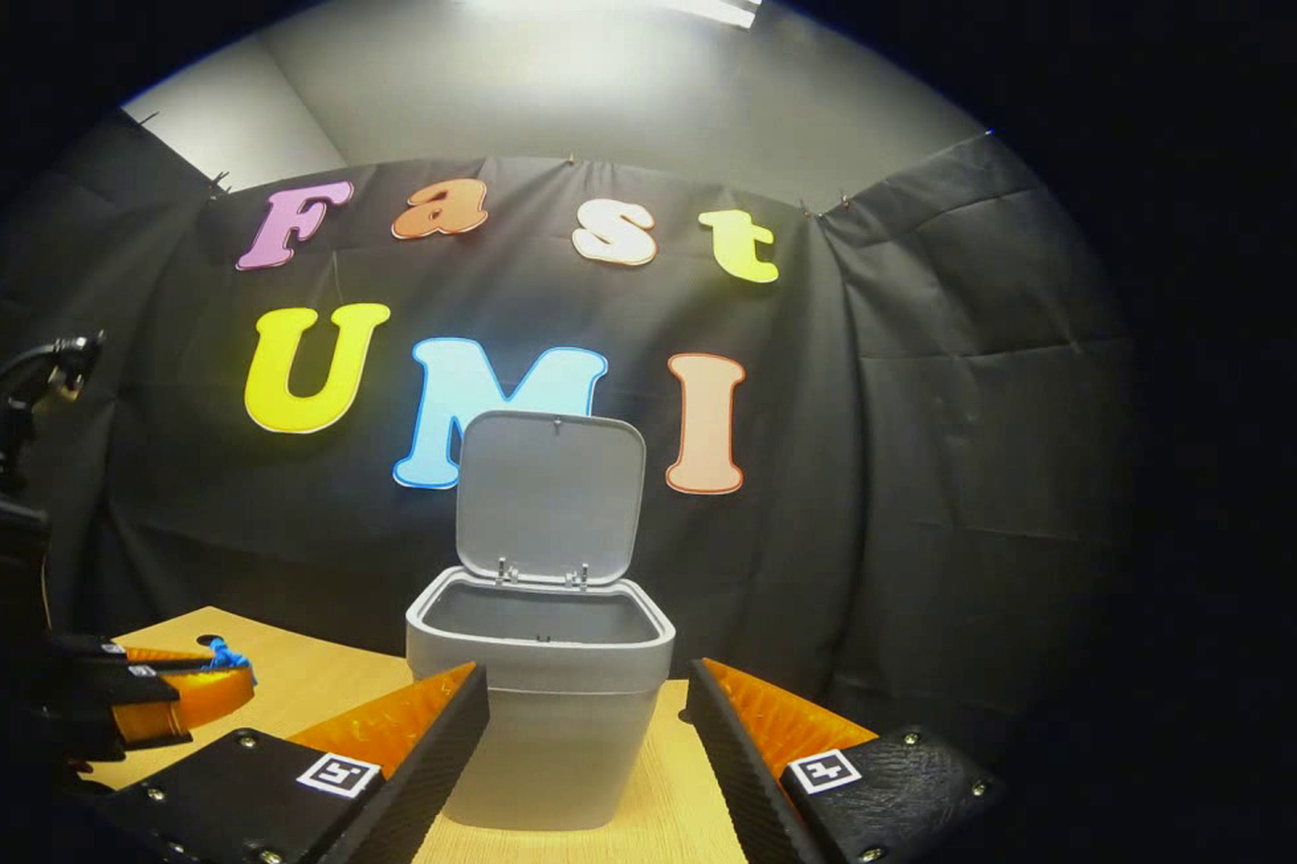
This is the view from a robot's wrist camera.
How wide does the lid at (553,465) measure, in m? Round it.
0.19 m
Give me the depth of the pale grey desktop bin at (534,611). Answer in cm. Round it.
45 cm
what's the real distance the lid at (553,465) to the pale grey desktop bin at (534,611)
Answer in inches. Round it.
7 in
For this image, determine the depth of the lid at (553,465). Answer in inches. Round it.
17 in
